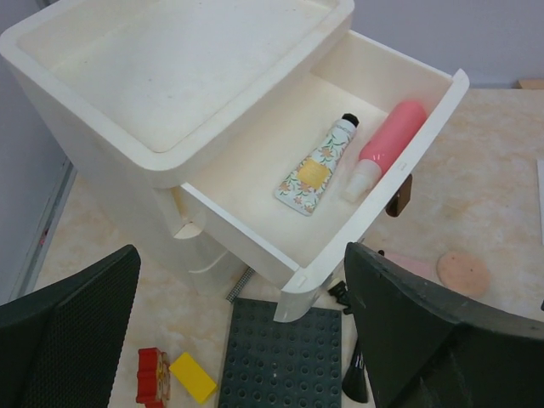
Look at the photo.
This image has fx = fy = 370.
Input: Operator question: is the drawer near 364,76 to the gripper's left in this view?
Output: no
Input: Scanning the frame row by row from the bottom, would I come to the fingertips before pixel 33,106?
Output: yes
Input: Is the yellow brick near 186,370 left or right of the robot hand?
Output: left
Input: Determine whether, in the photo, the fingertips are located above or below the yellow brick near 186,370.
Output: above
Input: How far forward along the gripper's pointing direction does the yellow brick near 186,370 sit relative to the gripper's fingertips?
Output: 3.4 cm
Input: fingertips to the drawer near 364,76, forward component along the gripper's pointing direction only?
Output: 26.7 cm
